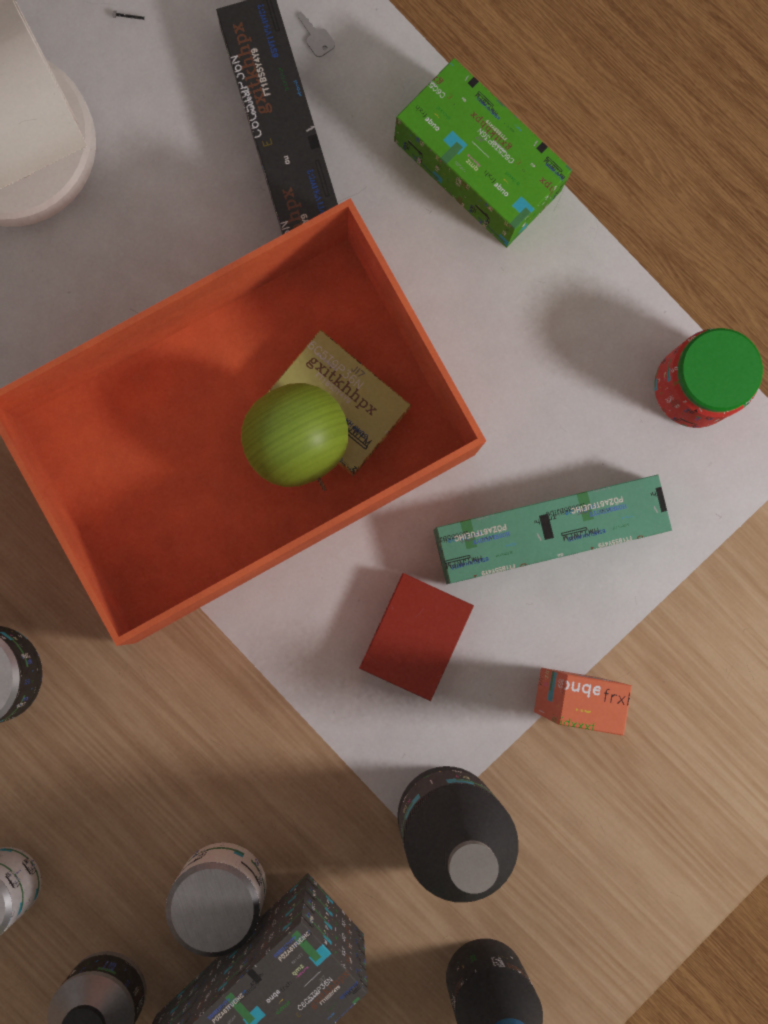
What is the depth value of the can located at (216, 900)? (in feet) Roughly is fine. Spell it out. four feet
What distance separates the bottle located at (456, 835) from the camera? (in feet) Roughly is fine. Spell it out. four feet
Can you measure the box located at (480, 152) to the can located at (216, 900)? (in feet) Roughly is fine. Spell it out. two feet
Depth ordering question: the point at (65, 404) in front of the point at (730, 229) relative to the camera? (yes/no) yes
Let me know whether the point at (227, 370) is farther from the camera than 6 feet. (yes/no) no
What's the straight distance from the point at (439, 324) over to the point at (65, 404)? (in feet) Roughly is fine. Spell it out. one foot
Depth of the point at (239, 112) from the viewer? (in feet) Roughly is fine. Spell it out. five feet
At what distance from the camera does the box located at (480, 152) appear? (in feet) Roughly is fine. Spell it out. five feet
